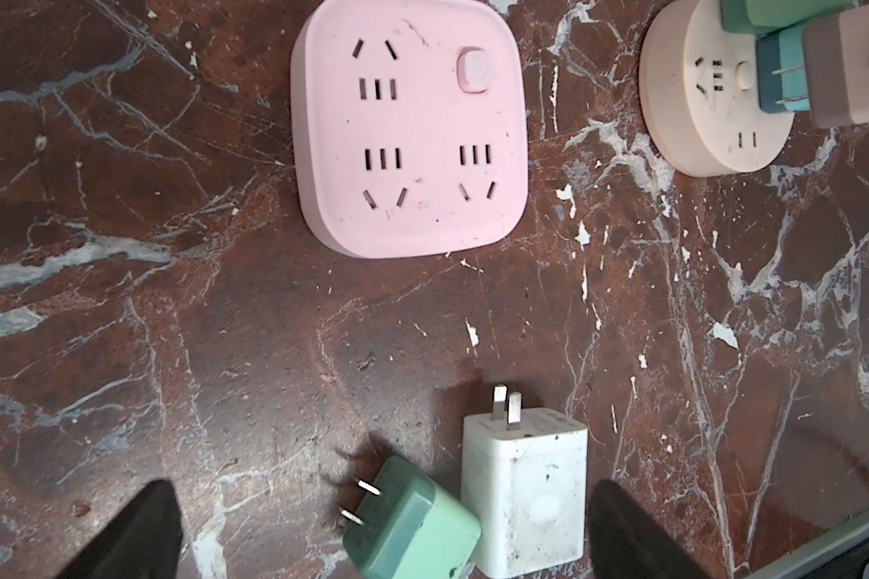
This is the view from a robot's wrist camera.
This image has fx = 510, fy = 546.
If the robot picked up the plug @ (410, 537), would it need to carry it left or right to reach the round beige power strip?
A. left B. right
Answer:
B.
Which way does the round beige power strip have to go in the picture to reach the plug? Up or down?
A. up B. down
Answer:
B.
